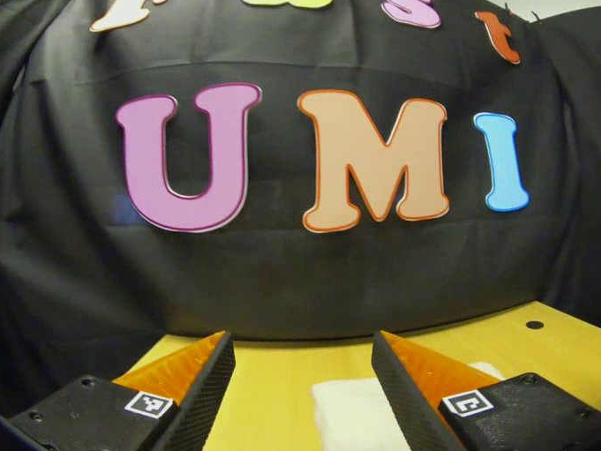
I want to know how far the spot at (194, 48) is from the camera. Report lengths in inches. Around 17.9 inches.
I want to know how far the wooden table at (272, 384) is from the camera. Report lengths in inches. Around 19.7 inches.
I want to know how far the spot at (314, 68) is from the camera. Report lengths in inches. Around 20.0 inches.
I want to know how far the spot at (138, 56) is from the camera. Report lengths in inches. Around 16.9 inches.
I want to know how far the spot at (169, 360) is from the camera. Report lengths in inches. Around 4.6 inches.
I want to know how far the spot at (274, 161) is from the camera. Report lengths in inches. Around 20.4 inches.
